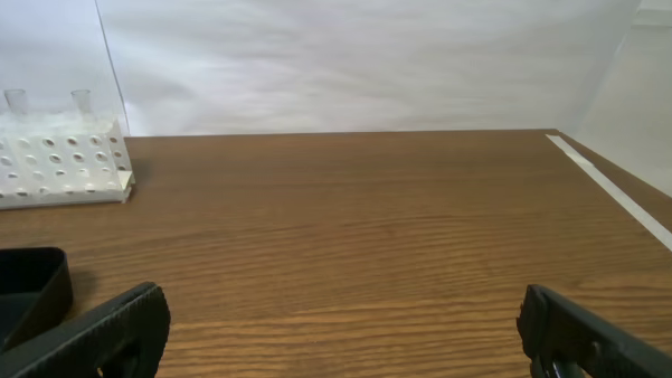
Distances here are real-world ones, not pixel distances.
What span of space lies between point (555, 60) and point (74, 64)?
773 millimetres

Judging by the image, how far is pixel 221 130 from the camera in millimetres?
611

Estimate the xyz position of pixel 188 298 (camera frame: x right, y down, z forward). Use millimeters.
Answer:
(-129, 95, 319)

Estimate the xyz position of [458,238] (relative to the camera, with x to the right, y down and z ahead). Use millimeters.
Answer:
(139, 56, 411)

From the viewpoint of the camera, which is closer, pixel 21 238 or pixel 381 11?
pixel 21 238

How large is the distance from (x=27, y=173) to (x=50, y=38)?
22.4 centimetres

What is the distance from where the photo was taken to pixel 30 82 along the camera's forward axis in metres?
0.526

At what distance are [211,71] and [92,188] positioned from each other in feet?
0.800

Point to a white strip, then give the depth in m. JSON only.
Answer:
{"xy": [624, 201], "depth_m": 0.496}

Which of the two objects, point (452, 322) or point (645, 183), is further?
point (645, 183)

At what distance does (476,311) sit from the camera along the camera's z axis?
322mm

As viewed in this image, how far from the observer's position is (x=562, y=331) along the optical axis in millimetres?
79

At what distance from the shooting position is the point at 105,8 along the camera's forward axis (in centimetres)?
49.6

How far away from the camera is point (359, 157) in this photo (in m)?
0.572

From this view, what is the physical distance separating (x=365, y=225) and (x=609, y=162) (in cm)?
47.0

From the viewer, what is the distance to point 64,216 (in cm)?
41.1

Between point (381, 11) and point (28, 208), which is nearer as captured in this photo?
point (28, 208)

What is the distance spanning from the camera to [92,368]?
2.81 inches
